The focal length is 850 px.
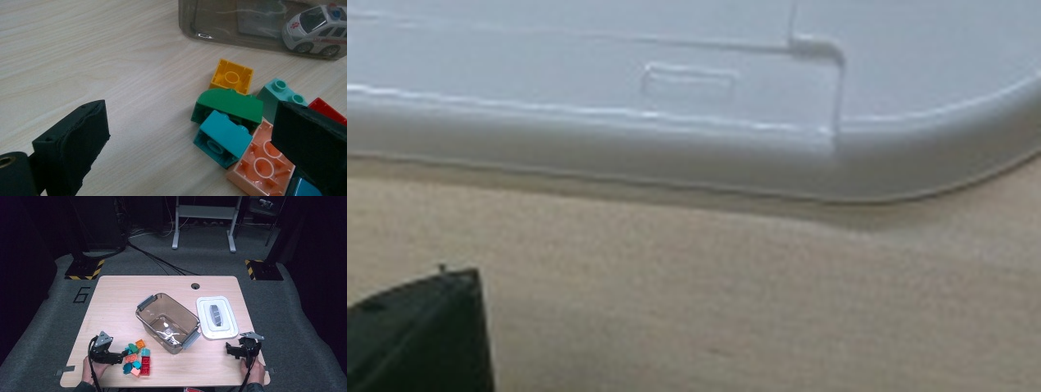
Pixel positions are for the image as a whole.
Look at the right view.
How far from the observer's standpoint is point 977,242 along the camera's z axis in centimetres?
10.4

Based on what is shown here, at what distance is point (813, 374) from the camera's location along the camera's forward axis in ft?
0.324

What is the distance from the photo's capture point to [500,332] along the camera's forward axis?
0.108 m

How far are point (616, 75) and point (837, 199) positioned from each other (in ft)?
0.107

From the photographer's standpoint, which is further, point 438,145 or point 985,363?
point 438,145

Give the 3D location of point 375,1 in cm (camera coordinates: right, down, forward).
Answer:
(-4.3, -2.6, 12.4)

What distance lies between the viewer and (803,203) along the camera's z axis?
4.36 inches

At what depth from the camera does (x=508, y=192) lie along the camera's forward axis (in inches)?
4.65

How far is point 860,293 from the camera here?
0.339ft

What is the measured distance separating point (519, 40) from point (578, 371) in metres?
0.044

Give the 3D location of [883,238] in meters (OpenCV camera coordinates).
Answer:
(0.025, 0.006, 0.107)

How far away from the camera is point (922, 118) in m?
0.101

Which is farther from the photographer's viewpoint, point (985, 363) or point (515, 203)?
point (515, 203)

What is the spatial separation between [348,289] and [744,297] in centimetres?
5.0

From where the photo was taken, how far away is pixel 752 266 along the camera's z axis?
0.107m

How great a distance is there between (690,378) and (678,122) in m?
0.032

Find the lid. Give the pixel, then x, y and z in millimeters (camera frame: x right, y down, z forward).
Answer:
[627,13], at (-8, -24, 118)
